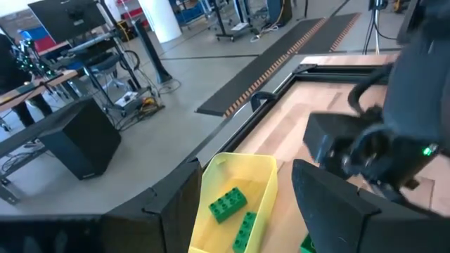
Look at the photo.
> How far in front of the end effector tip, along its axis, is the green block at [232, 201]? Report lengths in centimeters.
About 23.6cm
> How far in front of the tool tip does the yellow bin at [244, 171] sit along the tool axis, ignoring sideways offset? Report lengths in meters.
About 0.294m
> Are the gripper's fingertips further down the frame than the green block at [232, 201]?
No
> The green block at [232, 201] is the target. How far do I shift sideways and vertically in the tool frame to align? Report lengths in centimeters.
Left by 0.2cm / down by 20.1cm
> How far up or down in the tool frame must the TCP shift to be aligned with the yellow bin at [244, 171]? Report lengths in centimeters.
Down by 17.7cm
